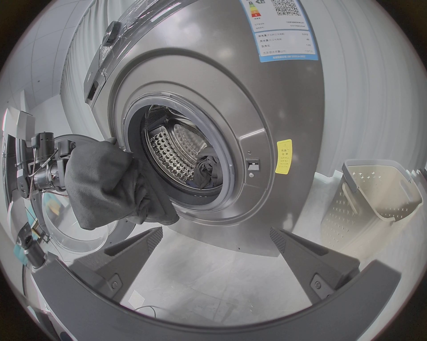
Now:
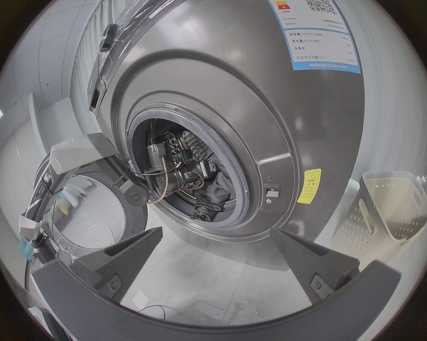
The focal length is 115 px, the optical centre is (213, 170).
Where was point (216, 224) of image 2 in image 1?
[206, 206]
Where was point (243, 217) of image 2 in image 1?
[230, 195]
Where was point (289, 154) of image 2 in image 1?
[263, 129]
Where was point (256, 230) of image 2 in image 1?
[243, 208]
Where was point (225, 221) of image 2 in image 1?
[214, 202]
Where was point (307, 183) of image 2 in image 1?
[281, 153]
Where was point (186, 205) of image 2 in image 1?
[178, 192]
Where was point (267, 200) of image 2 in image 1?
[250, 174]
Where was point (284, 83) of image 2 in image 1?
[255, 72]
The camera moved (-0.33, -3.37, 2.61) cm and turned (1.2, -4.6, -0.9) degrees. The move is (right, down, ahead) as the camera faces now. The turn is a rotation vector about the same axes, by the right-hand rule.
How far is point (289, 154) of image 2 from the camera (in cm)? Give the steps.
Same point in image 1: (263, 129)
Lens distortion: too large to triangulate
Depth by eye: about 10.9 cm
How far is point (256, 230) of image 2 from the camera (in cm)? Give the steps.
Same point in image 1: (243, 208)
Lens distortion: too large to triangulate
Depth by eye: about 22.0 cm
